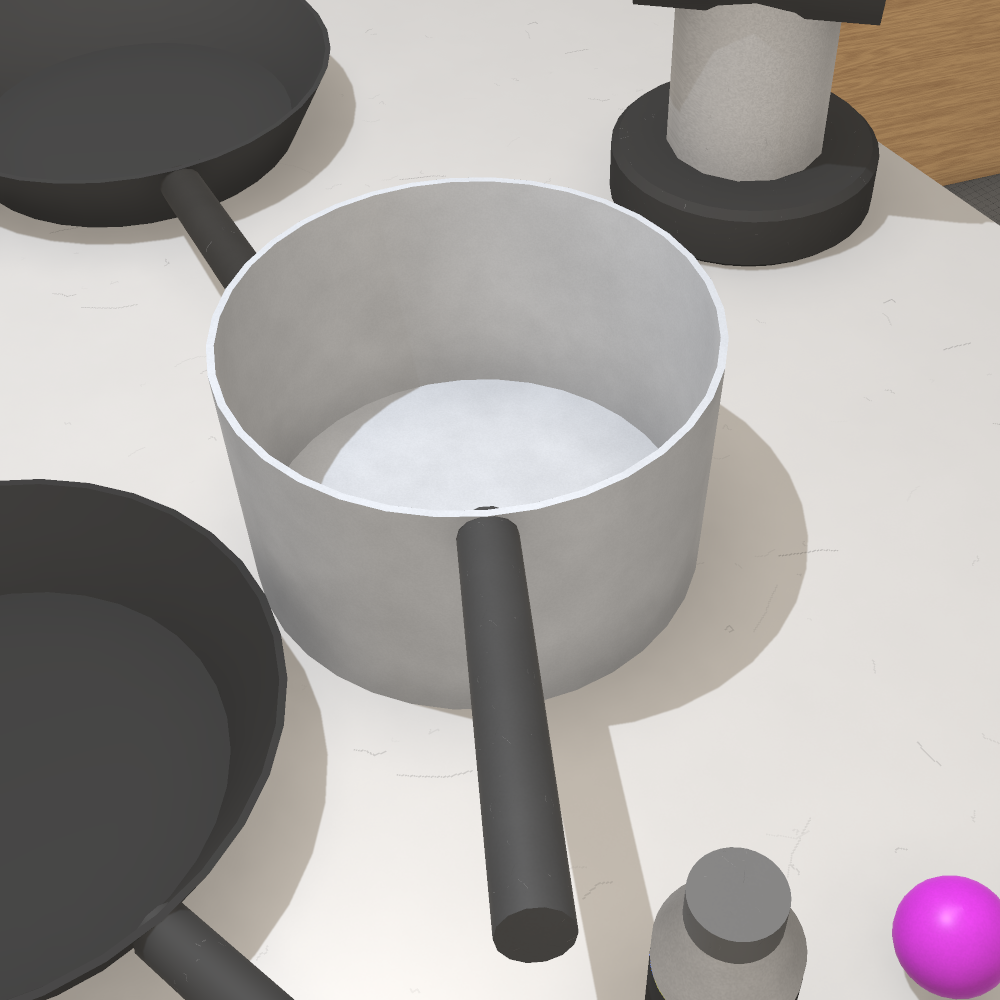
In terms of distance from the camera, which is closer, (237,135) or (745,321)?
(745,321)

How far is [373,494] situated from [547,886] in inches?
12.41

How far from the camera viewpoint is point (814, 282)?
776mm

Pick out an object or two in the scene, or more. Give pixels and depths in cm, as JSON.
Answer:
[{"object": "ball", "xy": [949, 936], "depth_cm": 48.5}]

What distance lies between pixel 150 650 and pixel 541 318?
0.756ft

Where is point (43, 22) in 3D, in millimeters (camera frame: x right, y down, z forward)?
(-281, -294, 929)

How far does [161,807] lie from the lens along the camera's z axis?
56.4 centimetres

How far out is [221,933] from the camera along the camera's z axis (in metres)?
0.532

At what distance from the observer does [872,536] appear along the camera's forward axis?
2.147ft

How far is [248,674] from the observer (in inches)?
22.84

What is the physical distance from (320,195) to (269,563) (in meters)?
0.314

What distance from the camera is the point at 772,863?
43.6 cm

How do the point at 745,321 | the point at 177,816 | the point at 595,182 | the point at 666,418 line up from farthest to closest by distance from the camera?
the point at 595,182 → the point at 745,321 → the point at 666,418 → the point at 177,816

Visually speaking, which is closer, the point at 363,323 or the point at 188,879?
the point at 188,879

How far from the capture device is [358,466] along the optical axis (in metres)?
0.686

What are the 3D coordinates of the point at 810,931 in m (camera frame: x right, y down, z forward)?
(0.109, 0.151, 0.527)

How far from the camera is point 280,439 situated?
2.205ft

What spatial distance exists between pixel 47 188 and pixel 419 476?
10.61 inches
